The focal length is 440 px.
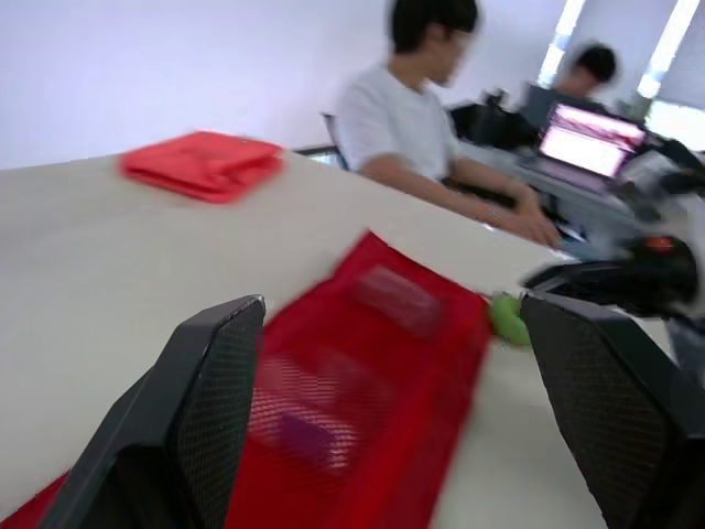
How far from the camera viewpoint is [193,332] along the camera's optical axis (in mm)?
75

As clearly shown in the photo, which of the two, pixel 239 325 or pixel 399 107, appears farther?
pixel 399 107

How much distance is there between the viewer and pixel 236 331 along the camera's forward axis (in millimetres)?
83

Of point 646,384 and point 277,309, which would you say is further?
point 277,309

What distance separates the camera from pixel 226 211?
570 millimetres

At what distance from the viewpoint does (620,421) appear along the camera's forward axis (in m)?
0.066

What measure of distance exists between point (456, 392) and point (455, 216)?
0.461 meters

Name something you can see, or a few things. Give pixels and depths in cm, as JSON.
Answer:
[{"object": "green pull tag", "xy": [507, 320], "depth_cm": 41.1}]

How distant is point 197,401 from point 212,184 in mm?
570

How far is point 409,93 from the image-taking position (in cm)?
106.9

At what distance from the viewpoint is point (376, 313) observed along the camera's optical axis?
1.307 ft

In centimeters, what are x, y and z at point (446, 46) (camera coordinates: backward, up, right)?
(-105.8, 53.6, 22.8)

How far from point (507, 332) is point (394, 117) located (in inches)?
29.56

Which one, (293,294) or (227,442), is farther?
(293,294)

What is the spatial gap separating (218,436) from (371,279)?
1.203 ft

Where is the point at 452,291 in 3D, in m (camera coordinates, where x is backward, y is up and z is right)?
(-0.447, -0.027, 0.101)

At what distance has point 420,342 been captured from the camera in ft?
1.217

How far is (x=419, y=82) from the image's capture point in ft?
3.602
